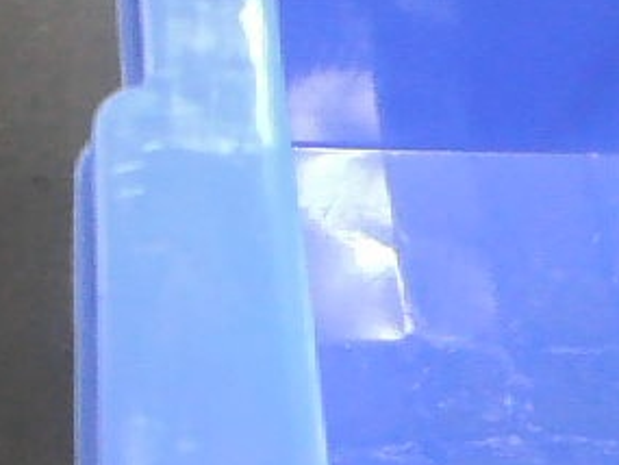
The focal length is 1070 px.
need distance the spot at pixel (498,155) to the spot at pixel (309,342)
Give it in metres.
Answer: 0.253 meters.
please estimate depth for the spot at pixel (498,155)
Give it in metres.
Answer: 0.341 meters.
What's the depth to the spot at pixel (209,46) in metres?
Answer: 0.113 meters.
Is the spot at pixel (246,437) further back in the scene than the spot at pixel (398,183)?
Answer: No.
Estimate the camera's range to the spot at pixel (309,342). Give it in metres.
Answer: 0.097 meters.
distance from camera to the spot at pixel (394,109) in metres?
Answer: 0.318 meters.
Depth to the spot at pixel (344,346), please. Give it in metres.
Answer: 0.305 meters.
